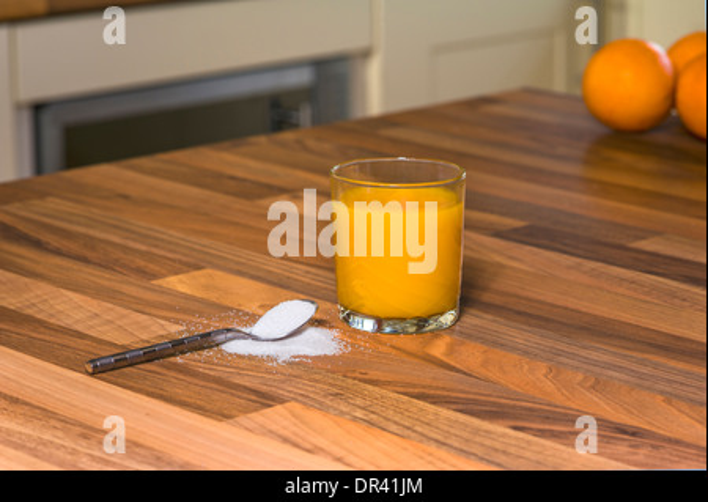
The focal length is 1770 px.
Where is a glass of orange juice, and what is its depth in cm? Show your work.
Location: (398, 243)
Edge pixels: (395, 158), (400, 332)
Apparent span = sqrt((400 - 395)^2 + (332 - 158)^2) = 174 px
Actual span: about 9.6 cm
Distance = focal length * actual span / apparent span = 1770 * 9.6 / 174 = 97.7 cm
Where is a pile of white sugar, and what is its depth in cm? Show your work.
Location: (283, 326)
Edge pixels: (221, 346), (332, 332)
Apparent span = sqrt((332 - 221)^2 + (346 - 332)^2) = 112 px
Actual span: about 6.2 cm
Distance = focal length * actual span / apparent span = 1770 * 6.2 / 112 = 98.0 cm
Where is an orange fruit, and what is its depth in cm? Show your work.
Location: (630, 85)
Edge pixels: (598, 118), (663, 49)
Apparent span = sqrt((663 - 598)^2 + (118 - 49)^2) = 95 px
Actual span: about 7.8 cm
Distance = focal length * actual span / apparent span = 1770 * 7.8 / 95 = 145.3 cm
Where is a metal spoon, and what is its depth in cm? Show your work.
Location: (186, 345)
Edge pixels: (84, 367), (317, 309)
Apparent span = sqrt((317 - 84)^2 + (367 - 309)^2) = 240 px
Actual span: about 12.8 cm
Distance = focal length * actual span / apparent span = 1770 * 12.8 / 240 = 94.4 cm
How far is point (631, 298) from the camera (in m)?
1.047
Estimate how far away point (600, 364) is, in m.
0.941
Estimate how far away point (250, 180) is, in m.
1.330
